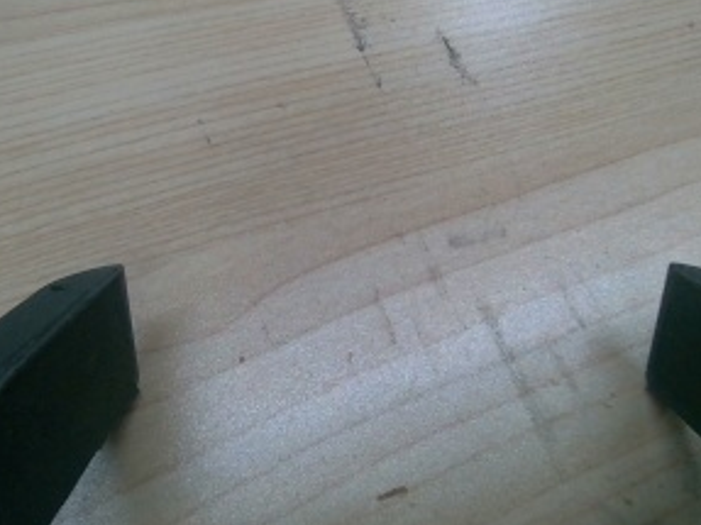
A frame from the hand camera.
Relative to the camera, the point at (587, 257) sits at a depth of 0.109 meters.
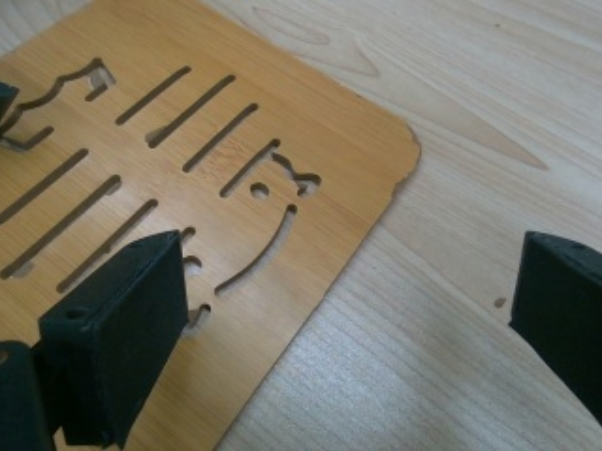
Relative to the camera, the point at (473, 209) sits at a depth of 0.136 meters.
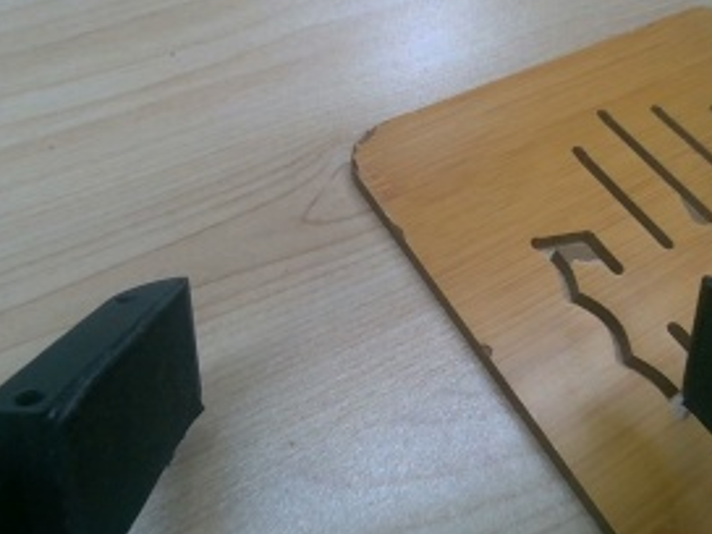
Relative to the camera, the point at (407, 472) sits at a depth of 0.102 meters.
